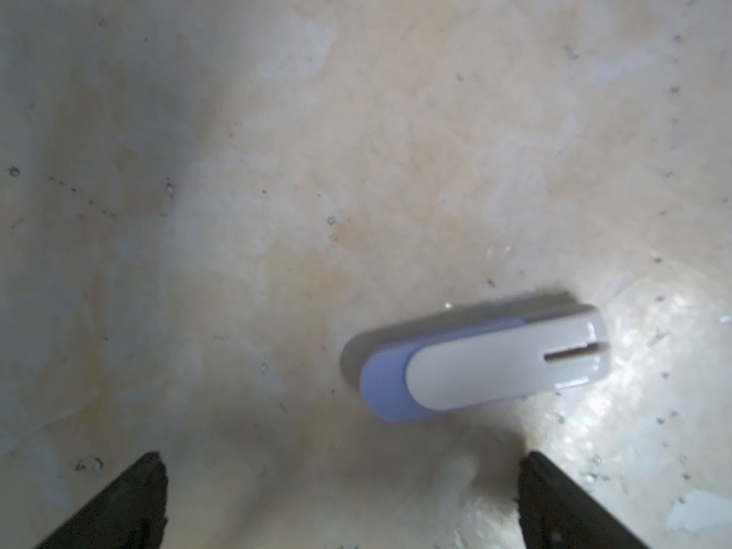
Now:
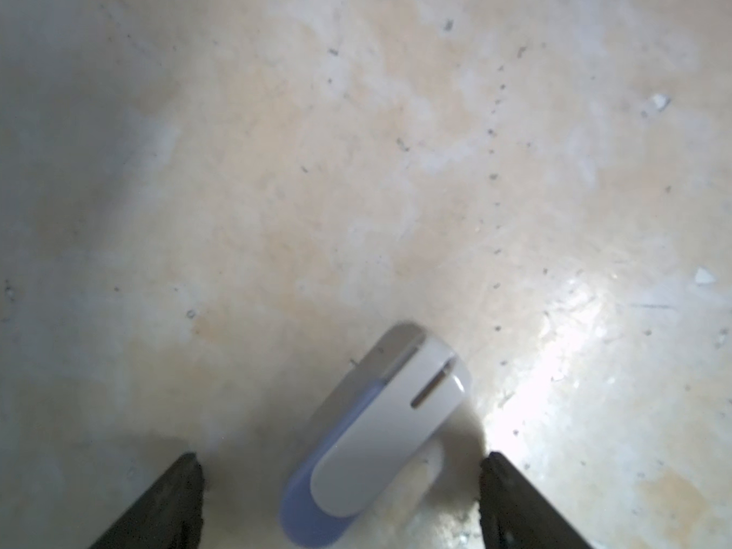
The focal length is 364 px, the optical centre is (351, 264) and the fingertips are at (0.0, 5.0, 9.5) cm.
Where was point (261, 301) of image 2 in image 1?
[401, 213]
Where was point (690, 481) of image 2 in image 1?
out of view
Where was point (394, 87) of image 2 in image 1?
out of view
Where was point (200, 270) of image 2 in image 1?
[344, 177]
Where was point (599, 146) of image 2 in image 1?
out of view
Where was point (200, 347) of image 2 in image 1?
[337, 253]
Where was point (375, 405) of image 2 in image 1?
[506, 335]
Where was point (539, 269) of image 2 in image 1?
[718, 197]
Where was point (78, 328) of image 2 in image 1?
[226, 226]
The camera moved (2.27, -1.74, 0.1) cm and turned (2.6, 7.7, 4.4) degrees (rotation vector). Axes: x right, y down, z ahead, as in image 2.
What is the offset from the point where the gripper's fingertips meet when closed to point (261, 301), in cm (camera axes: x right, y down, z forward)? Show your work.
Match in image 1: (401, 213)
Lens distortion: small
With the camera's turn undone = (401, 213) rotated by (-2.6, -7.7, -4.4) degrees = (348, 228)
Shift in x = 348 − 261 = 87 px
Pixels from centre = 348 − 351 = -3 px
Depth = (focal length × move right − pixels from centre × move ahead) ÷ shift = (364 × 2.27 − (-3) × 0.1) ÷ 87 = (826.28 − (-0.3)) ÷ 87 = 826.58 ÷ 87 = 9.5 cm
Right of the camera = (x − centre x) × depth ÷ focal length = (261 − 351) × 9.5 ÷ 364 = -2.3 cm
Down from the camera = (y − centre y) × depth ÷ focal length = (301 − 264) × 9.5 ÷ 364 = 1.0 cm
From the fingertips = (right, down, depth) − fingertips = (-2.3, 1.0, 9.5) − (0.0, 5.0, 9.5) = (-2.3, -4.0, 0.0) cm
Between the fingers? no
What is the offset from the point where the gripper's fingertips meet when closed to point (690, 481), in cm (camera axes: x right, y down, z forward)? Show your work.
Match in image 1: out of view, so can't triangulate
Depth ≈ 9.7 cm
Right of the camera ≈ 9.1 cm
Down from the camera ≈ 5.4 cm
From the fingertips = (right, down, depth) − fingertips = (9.1, 5.4, 9.7) − (0.0, 5.0, 9.5) = (9.1, 0.4, 0.2) cm
Between the fingers? no
